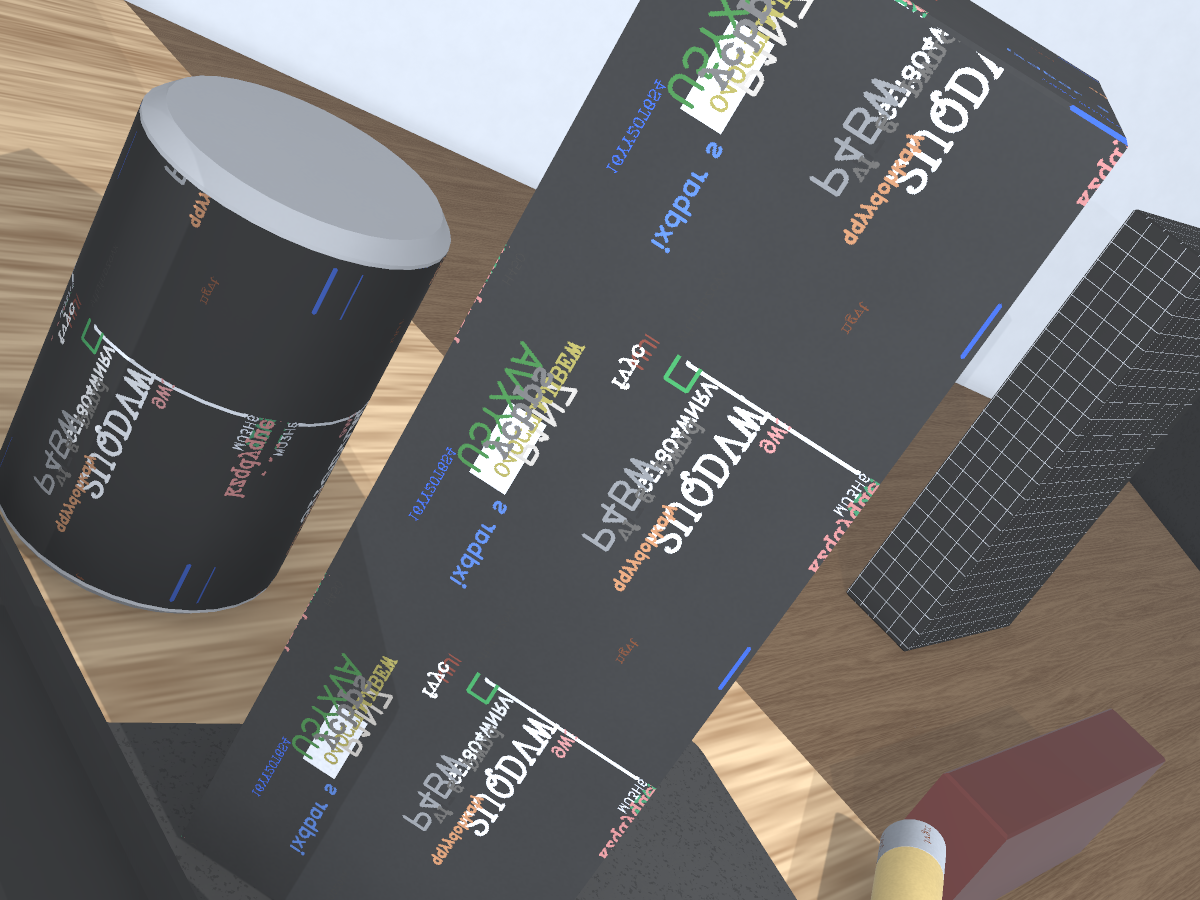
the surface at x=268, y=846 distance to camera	0.295 metres
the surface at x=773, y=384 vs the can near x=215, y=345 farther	the can near x=215, y=345
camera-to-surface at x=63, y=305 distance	0.337 metres
